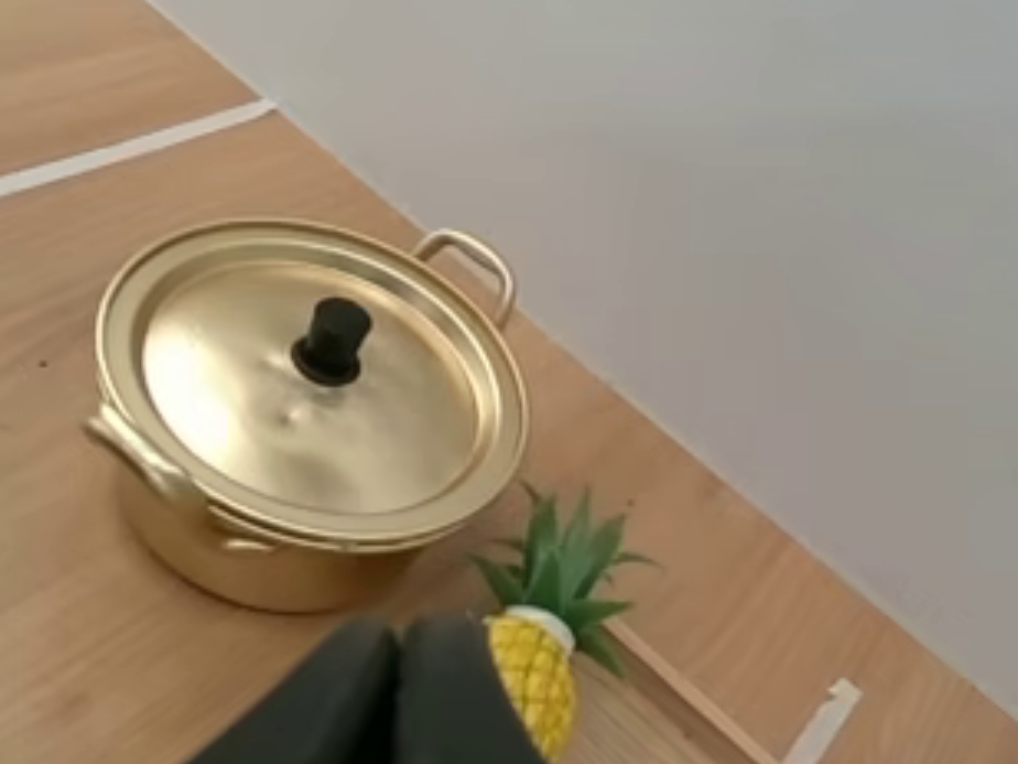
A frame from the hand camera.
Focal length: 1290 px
Farther one, the lid or the handle at (x=474, y=249)?
=> The handle.
Find the depth of the small pineapple. Report lengths in cm.
=> I'd estimate 46.8 centimeters.
How wide must the gripper open to fit around the lid (cm)?
=> The lid: about 16.6 centimeters.
